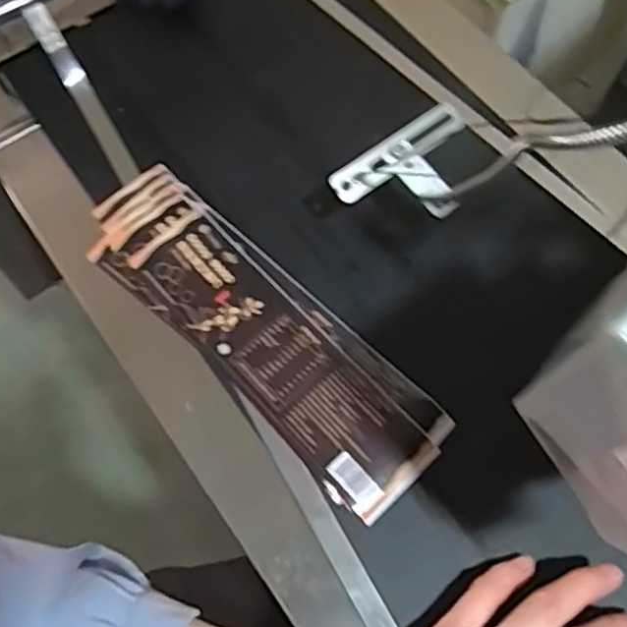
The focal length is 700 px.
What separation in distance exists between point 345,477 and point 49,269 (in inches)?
16.37

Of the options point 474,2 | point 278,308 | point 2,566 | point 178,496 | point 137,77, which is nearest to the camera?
point 2,566

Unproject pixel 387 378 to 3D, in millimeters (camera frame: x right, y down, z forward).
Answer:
(49, 42, 463)

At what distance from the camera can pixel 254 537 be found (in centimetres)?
44.4

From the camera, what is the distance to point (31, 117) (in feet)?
1.964

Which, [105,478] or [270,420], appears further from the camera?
[105,478]

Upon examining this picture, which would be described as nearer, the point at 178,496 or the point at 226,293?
the point at 226,293

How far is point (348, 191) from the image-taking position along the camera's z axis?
0.454 meters

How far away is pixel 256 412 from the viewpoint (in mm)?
456

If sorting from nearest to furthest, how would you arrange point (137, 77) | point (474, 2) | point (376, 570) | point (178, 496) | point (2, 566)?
1. point (2, 566)
2. point (376, 570)
3. point (137, 77)
4. point (474, 2)
5. point (178, 496)

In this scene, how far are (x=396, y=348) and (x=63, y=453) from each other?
842 mm

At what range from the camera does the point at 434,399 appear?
1.527 feet

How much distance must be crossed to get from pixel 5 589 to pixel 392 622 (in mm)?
211

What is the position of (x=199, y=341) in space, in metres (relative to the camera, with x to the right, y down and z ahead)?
(-0.076, 0.019, 0.470)

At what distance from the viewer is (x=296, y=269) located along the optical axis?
494mm

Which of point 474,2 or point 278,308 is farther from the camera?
point 474,2

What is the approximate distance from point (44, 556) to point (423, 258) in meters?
0.299

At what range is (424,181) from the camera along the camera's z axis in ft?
1.509

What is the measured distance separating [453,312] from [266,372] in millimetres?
135

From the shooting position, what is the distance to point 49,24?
1.706 ft

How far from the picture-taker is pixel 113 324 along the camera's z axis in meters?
0.608

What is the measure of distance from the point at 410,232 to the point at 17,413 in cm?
89.5

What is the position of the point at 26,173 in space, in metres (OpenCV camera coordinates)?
(-0.262, -0.127, 0.625)
